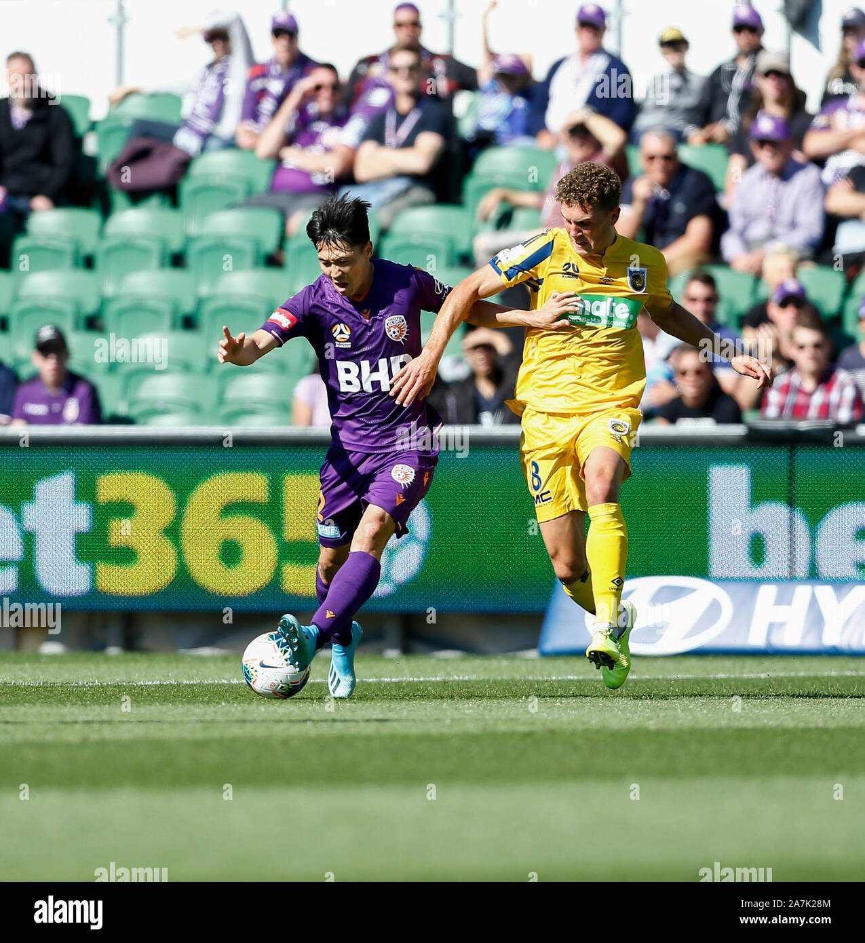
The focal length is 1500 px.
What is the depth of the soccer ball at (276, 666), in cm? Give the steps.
Opposite edges: (249, 643), (295, 694)
Actual span ≈ 28.5 cm
Span in pixels = √((295 − 249)² + (694 − 643)²) = 69 px
Distance from the camera = focal length × actual span / span in pixels = 1500 × 28.5 / 69 = 619.6 cm
